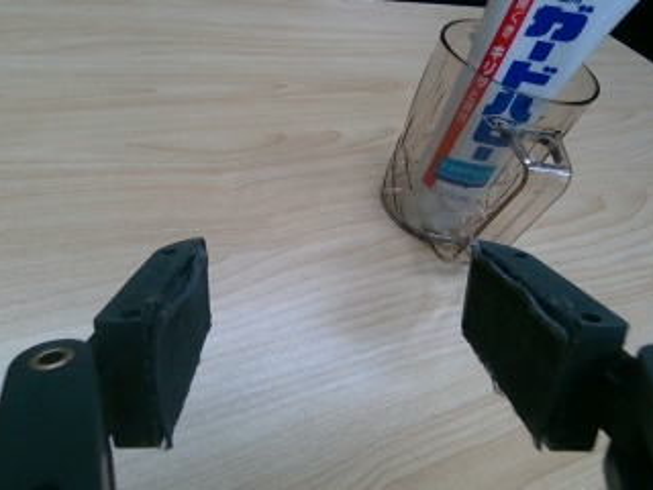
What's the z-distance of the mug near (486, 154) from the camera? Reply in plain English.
The z-distance from the camera to the mug near (486, 154) is 22 cm.
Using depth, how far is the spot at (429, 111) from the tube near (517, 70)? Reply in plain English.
The Euclidean distance from the spot at (429, 111) to the tube near (517, 70) measures 4 cm.
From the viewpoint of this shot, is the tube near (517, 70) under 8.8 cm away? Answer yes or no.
no
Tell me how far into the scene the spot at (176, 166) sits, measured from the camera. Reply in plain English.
Looking through the camera, the spot at (176, 166) is about 25 cm away.
